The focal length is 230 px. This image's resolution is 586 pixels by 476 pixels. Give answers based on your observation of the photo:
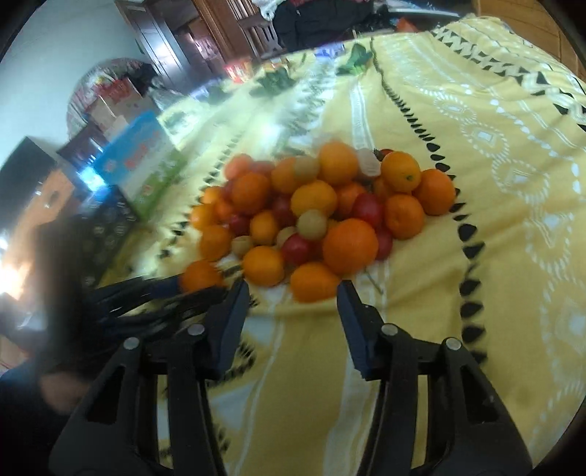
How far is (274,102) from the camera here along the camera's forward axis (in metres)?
0.461

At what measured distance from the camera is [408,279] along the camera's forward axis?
13.1cm

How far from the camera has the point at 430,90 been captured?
0.284 metres

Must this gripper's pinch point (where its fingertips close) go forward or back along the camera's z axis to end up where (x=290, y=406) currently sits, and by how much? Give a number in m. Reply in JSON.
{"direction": "back", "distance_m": 0.021}

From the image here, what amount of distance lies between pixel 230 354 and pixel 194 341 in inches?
0.56

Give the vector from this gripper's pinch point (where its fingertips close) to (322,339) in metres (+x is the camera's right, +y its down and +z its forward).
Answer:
(0.021, 0.035, 0.009)

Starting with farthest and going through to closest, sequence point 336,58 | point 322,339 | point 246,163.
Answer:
1. point 336,58
2. point 246,163
3. point 322,339

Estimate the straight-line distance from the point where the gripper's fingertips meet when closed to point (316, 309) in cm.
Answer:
2.7

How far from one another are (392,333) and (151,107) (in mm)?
2153

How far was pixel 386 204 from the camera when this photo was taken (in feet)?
0.539

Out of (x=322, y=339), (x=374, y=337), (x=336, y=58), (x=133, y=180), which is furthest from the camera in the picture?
(x=336, y=58)

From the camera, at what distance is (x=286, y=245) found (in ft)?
0.556

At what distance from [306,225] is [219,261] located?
0.371 ft

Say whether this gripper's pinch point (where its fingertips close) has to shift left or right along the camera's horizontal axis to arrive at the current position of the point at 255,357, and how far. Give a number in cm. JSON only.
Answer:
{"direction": "left", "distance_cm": 2.6}

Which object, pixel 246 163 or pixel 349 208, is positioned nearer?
pixel 349 208

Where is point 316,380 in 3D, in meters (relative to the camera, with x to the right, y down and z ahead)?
(0.017, 0.092, 0.118)

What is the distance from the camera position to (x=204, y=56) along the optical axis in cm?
213.9

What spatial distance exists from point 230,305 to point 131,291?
0.469 ft

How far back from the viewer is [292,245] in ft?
0.545

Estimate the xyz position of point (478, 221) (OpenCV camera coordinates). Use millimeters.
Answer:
(147, -9, 128)

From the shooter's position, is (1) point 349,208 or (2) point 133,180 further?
(2) point 133,180

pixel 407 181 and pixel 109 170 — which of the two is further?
pixel 109 170

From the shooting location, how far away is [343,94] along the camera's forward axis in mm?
376

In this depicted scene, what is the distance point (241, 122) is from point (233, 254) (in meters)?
0.336

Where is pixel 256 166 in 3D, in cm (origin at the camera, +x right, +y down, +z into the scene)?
(-3.4, -6.9, 22.5)

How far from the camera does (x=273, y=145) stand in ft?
1.067

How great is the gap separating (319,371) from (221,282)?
0.107 metres
